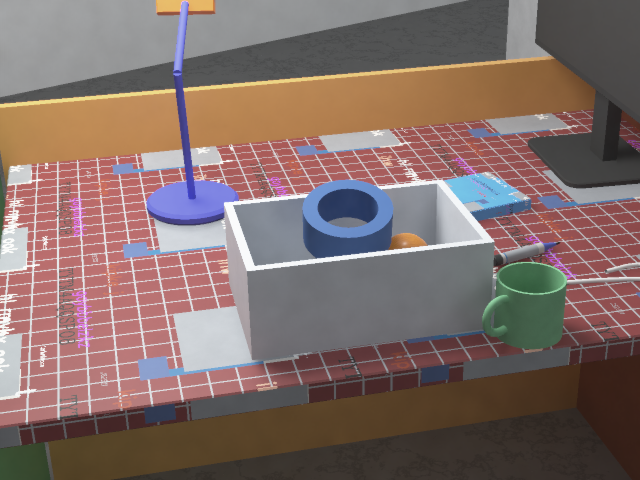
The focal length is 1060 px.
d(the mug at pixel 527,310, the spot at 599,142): 2 ft
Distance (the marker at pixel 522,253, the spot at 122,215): 2 ft
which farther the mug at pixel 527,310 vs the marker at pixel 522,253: The marker
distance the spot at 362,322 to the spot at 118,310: 1 ft
